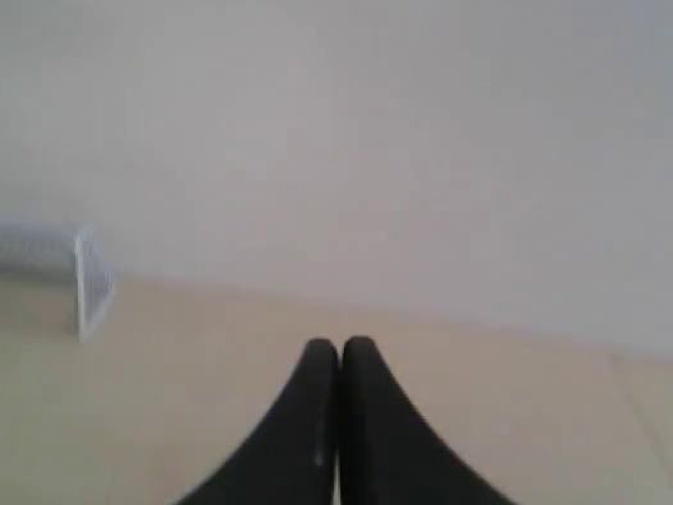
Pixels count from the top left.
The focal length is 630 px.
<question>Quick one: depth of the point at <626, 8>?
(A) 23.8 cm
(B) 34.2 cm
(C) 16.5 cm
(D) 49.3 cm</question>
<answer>(D)</answer>
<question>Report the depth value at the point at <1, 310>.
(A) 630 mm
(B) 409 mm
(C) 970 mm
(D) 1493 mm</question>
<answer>(A)</answer>
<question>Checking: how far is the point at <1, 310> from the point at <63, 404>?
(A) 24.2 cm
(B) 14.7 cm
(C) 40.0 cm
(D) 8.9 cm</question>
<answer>(B)</answer>
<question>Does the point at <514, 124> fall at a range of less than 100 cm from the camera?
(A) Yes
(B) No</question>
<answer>(A)</answer>
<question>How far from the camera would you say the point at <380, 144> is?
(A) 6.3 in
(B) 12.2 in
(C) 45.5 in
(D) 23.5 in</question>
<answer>(D)</answer>
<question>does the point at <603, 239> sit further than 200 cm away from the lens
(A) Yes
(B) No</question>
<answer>(B)</answer>
